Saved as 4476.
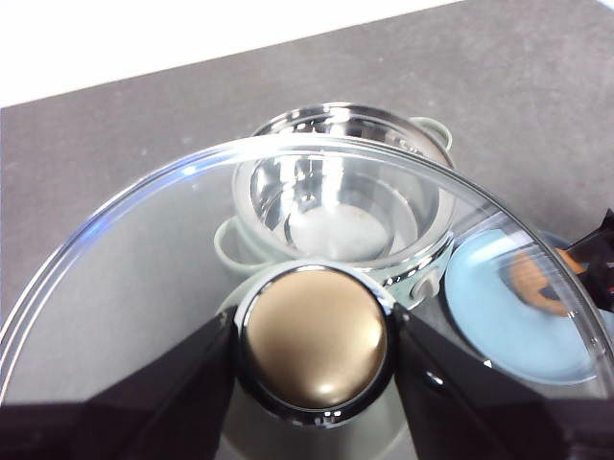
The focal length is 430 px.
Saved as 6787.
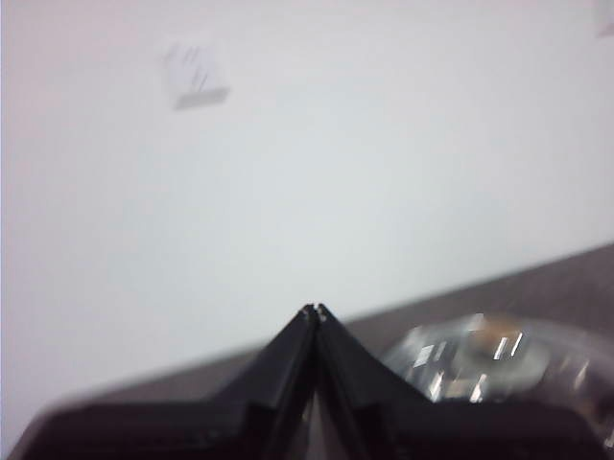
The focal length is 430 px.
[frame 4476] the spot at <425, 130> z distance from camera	51.1 centimeters
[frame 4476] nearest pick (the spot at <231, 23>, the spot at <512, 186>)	the spot at <512, 186>
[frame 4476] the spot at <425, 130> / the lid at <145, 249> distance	37.6 centimeters
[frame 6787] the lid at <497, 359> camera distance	34.5 centimeters
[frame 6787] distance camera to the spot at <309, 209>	79.8 centimeters
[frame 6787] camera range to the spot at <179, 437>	5.2 centimeters
